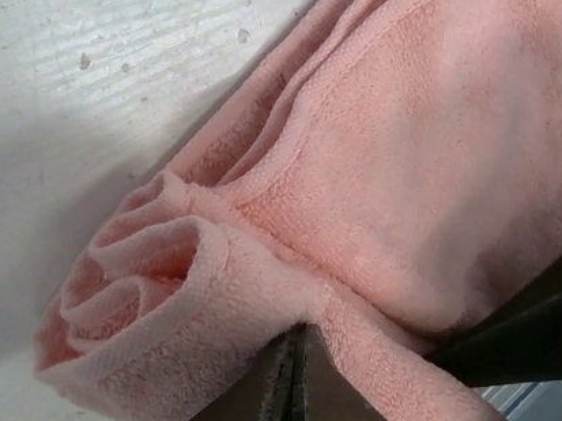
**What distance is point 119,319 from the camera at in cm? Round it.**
13 centimetres

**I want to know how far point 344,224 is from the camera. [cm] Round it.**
17 centimetres

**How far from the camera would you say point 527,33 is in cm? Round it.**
19 centimetres

